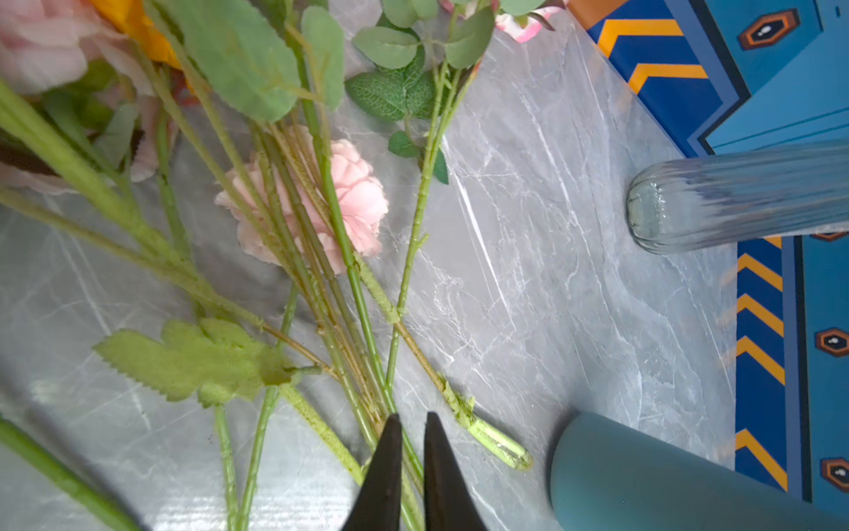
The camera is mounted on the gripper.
Is the stem @ column 101, row 509 less or more of a hazard to an arm working on the right side of the view than to one on the left? Answer in JSON.
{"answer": "less"}
Does hugging the right side of the frame give more or less clearance from the stem @ column 101, row 509 than hugging the left side? Answer in JSON.
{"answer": "more"}
